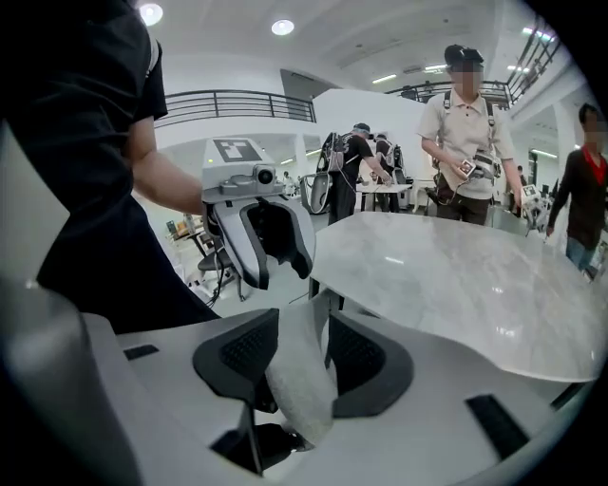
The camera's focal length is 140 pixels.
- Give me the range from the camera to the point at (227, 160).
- 0.14 m
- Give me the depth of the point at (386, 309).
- 0.24 m
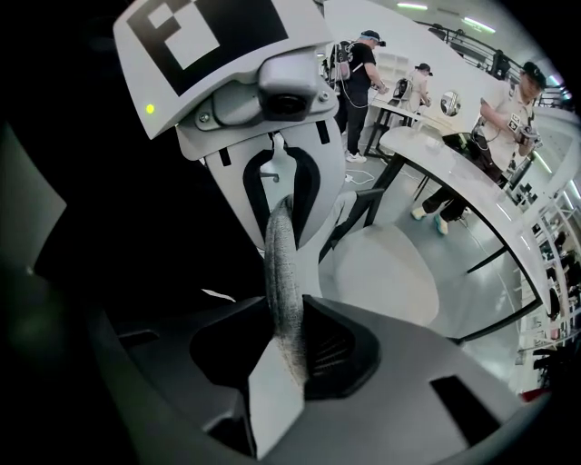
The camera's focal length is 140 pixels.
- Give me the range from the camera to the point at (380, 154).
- 1.72 m
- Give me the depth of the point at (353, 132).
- 1.31 m
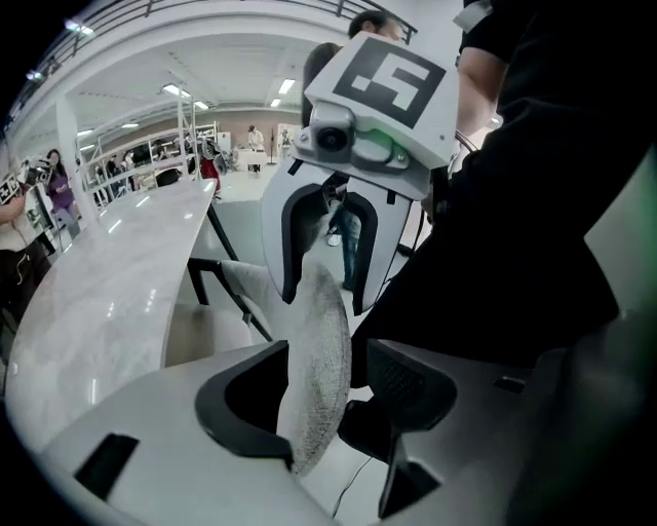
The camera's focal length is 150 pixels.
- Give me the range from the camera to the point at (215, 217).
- 0.64 m
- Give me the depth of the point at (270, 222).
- 0.13 m
